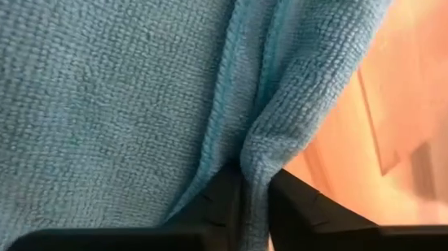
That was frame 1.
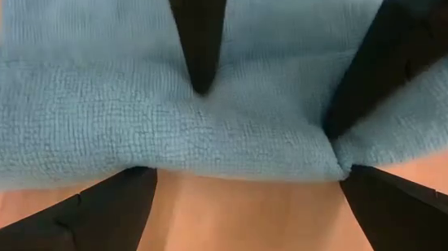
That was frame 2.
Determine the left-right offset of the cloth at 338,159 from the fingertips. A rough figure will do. 3 centimetres right, approximately.
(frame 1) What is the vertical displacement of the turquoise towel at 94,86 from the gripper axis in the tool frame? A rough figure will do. About 4 centimetres up.
